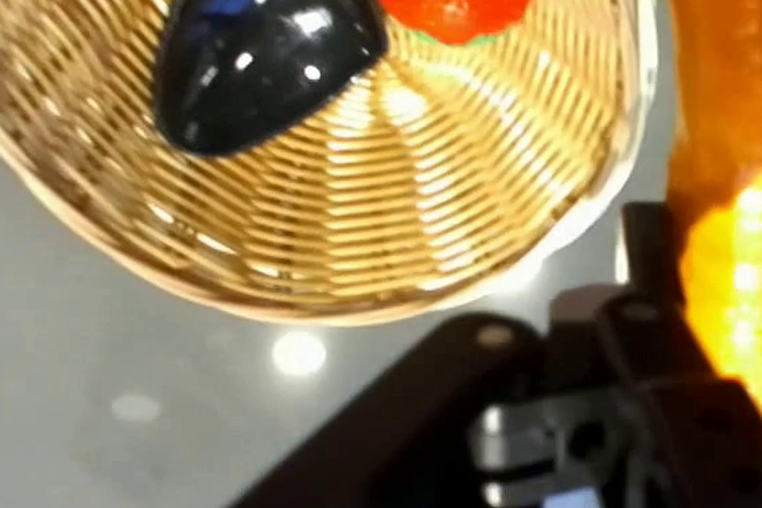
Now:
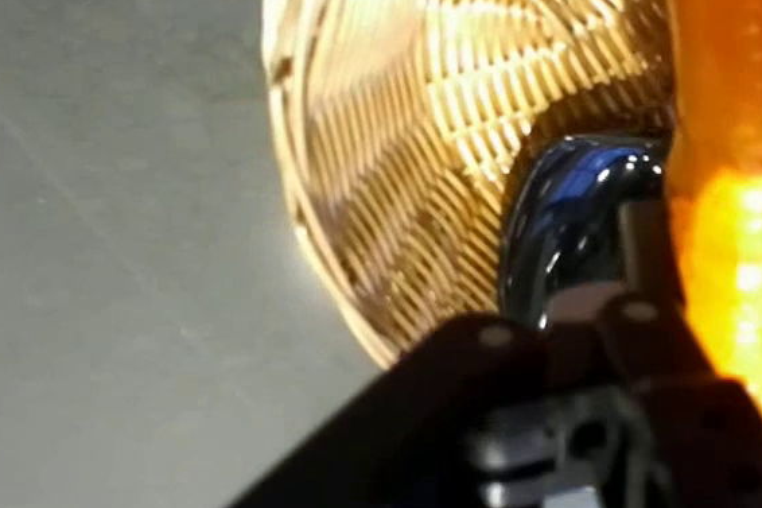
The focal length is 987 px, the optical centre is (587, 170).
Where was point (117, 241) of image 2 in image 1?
out of view
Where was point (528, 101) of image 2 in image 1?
out of view
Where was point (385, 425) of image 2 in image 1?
on the gripper
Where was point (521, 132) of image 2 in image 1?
out of view
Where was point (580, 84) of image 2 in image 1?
out of view
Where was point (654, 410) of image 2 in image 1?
on the gripper
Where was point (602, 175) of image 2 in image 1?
out of view
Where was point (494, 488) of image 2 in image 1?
on the gripper
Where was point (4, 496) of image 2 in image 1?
out of view
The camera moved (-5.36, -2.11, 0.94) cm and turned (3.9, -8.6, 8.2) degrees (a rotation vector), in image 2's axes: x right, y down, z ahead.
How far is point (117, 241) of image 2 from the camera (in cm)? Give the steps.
In image 1: out of view, so can't triangulate
Depth ≈ 39.8 cm
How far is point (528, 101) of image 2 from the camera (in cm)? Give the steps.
In image 1: out of view, so can't triangulate
Depth ≈ 26.8 cm
